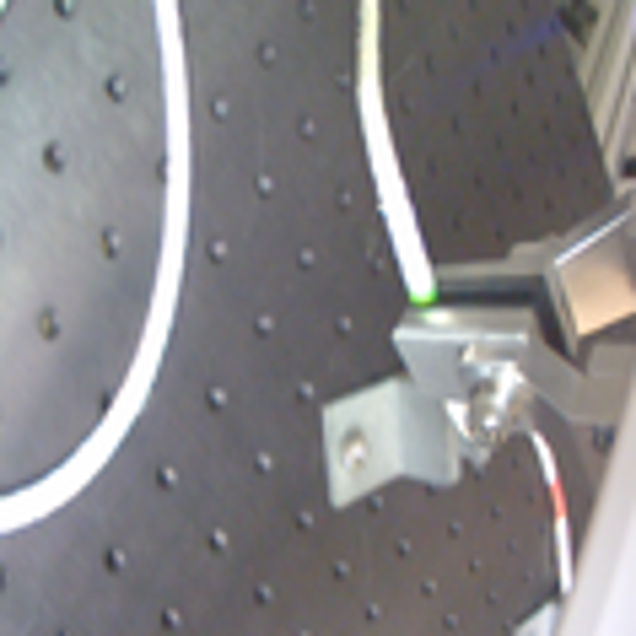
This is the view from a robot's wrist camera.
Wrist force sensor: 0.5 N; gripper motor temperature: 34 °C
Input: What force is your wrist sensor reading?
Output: My wrist force sensor reads 0.5 N.
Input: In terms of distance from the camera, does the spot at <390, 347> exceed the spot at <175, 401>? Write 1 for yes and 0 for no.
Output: 1
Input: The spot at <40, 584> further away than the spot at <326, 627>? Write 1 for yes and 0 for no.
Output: 0
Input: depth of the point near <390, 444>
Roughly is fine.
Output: ~220 millimeters.
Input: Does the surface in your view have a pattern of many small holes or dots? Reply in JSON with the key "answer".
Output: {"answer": "yes"}
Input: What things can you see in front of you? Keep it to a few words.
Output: White cables, metal brackets, a dark surface with rows of holes
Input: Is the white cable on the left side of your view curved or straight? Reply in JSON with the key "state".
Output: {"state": "curved"}
